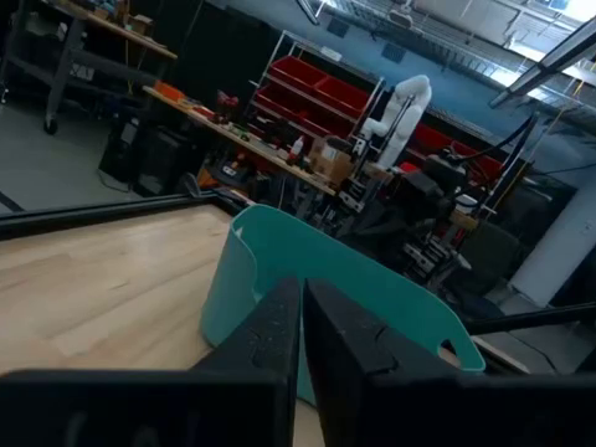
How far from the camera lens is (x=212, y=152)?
3.455 m

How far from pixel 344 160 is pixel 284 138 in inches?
26.93

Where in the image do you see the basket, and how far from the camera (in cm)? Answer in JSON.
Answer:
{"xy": [369, 288], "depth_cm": 52.5}

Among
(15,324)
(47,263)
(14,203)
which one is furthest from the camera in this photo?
(14,203)

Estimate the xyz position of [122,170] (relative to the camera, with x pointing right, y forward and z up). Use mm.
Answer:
(-1484, 3290, 445)

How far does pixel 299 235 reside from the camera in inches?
20.86

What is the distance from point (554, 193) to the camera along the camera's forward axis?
14.836 ft

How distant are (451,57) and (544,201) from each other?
1.877 metres

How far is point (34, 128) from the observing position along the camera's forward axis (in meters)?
3.267

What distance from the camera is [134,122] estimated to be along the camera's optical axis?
3216 mm

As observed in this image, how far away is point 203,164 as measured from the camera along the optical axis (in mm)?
3494

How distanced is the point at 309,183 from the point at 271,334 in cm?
307.0

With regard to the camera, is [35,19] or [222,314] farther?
[35,19]

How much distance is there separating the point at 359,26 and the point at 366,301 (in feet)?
16.112

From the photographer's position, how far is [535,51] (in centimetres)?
399.6

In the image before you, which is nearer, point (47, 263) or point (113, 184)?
point (47, 263)

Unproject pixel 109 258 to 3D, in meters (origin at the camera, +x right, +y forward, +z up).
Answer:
(-0.203, 0.419, -0.038)

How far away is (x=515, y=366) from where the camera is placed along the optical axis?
0.744 m
